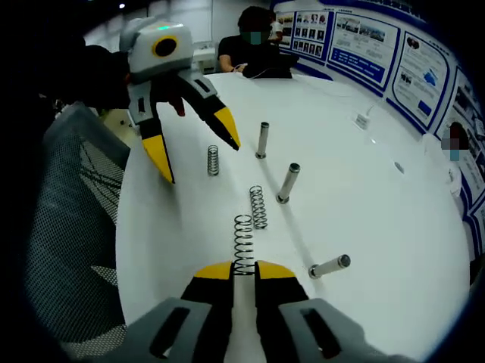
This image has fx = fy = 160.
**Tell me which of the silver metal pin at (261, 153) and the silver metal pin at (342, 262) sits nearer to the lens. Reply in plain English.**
Comparing the silver metal pin at (261, 153) and the silver metal pin at (342, 262), the smaller distance from the camera belongs to the silver metal pin at (342, 262).

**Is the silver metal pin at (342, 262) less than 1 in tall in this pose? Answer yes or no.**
No.

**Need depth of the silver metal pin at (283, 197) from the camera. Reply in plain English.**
The estimated depth of the silver metal pin at (283, 197) from the camera is 7.4 in.

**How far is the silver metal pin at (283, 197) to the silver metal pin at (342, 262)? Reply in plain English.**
A string stretched from the silver metal pin at (283, 197) to the silver metal pin at (342, 262) would measure 4.2 in.

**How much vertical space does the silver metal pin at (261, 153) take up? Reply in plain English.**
In this pose, the height of the silver metal pin at (261, 153) is 2.3 in.

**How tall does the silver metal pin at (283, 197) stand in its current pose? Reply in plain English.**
As it sits, the silver metal pin at (283, 197) is 2.3 in tall.

